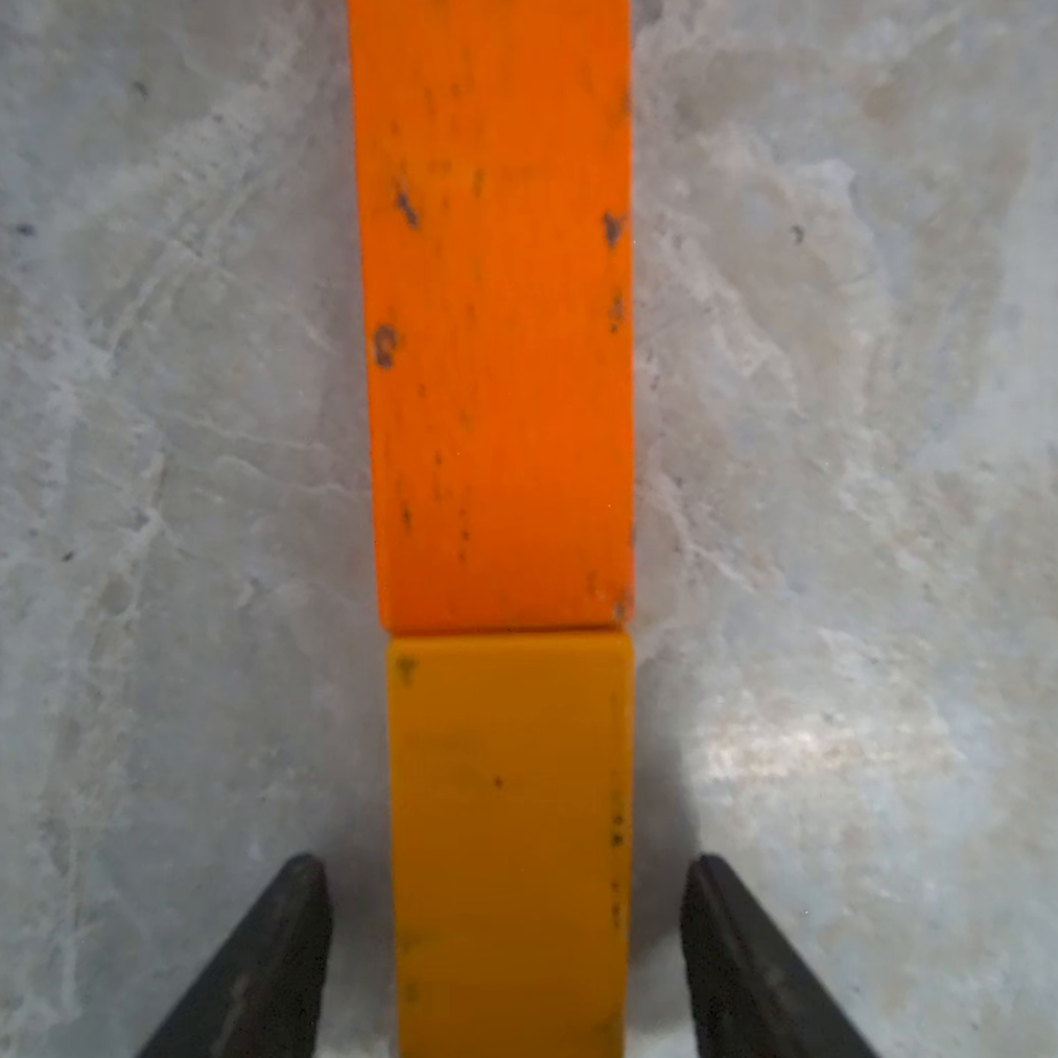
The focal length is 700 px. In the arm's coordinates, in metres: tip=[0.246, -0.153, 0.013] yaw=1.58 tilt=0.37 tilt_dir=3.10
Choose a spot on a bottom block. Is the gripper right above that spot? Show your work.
Bottom block: pixel (511, 770)
Where the gripper would land: (512, 882)
Offset right in the picture: about 0.000 m
Offset up in the picture: about 0.021 m
Picture right, in the arm's axes = (cos(yaw), sin(yaw)) = (cos(1.58), sin(1.58)) = (-0.009, 1.000)
Picture up, in the arm's axes = (-sin(yaw), cos(yaw)) = (-1.000, -0.009)
Move = offset right * picture right + offset up * picture up = 0.000 * (-0.009, 1.000) + 0.021 * (-1.000, -0.009) = (-0.021, 0.000) m
Goal = tip + move = (0.246, -0.153) + (-0.021, 0.000) = (0.225, -0.153) m
Distance to move = sqrt((-0.021)^2 + 0.000^2) = 0.021 m
Lined up (within 0.02 m)? 0.021 >= 0.02, so no
